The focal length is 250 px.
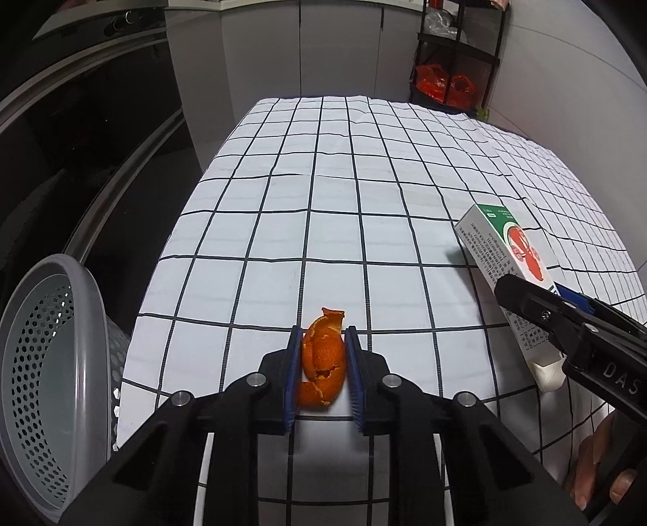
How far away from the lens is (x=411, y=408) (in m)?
0.063

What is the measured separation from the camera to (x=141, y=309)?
134 millimetres

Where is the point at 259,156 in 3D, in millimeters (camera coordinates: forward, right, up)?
(235, -67, 120)

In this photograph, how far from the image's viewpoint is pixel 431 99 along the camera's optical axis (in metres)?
0.741

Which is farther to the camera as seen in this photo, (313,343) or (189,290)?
(189,290)

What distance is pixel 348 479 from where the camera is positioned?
87mm

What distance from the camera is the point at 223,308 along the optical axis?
138 mm

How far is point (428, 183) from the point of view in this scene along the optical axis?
0.697 feet

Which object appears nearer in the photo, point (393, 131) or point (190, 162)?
point (393, 131)

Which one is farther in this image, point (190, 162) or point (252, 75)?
point (252, 75)

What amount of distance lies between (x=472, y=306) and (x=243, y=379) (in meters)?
0.141

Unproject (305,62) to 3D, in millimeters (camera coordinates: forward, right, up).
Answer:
(827, -84, 940)

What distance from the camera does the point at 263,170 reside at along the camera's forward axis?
0.219m

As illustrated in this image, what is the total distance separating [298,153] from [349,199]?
89mm

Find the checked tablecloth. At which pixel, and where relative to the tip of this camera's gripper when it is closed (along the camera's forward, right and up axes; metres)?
(364,202), offset (0.062, 0.033, 0.089)

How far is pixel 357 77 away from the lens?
0.890 metres

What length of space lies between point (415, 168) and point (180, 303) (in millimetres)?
240

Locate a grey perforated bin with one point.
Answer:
(49, 384)

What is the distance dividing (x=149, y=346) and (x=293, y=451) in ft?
0.340
